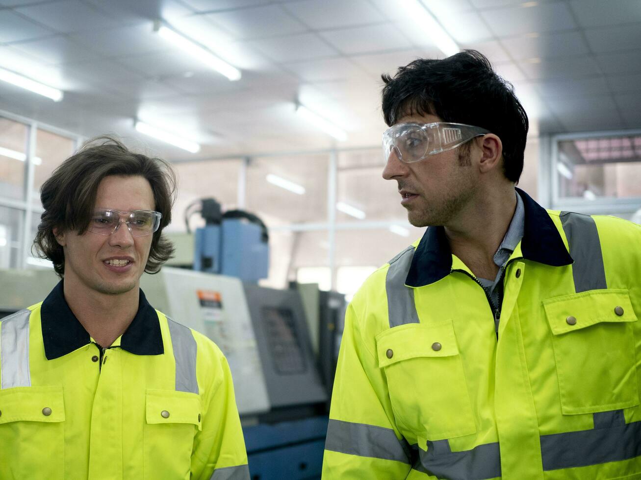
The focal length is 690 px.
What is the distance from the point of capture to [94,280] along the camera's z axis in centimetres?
167

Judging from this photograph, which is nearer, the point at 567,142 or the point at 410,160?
the point at 410,160

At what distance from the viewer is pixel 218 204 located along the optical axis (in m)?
4.22

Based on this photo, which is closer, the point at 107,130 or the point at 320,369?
the point at 320,369

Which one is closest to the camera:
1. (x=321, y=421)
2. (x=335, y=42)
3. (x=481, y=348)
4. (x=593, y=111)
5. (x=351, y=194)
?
(x=481, y=348)

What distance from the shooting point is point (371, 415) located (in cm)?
159

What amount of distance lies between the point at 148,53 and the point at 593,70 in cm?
432

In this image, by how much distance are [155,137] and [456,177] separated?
26.6 ft

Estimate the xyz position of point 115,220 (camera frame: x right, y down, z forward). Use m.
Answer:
(-0.51, -0.05, 1.72)

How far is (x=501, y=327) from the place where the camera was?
4.95 ft

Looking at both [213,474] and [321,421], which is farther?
[321,421]

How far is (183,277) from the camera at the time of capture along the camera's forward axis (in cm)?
309

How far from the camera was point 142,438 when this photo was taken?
160cm

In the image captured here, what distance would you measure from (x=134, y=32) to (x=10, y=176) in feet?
11.6

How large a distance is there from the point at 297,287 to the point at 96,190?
248 centimetres

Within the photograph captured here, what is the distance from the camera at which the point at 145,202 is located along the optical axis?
1792 millimetres

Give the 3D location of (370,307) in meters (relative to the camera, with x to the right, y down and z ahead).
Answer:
(0.12, 0.16, 1.65)

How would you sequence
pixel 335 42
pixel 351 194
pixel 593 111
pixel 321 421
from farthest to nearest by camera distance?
pixel 351 194, pixel 593 111, pixel 335 42, pixel 321 421

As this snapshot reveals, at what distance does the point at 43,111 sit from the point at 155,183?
23.9 ft

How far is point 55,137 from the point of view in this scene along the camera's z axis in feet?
30.4

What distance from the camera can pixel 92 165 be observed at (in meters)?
1.75

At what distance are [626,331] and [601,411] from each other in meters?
0.19

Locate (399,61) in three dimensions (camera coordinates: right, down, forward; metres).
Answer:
(0.77, -1.74, 6.66)
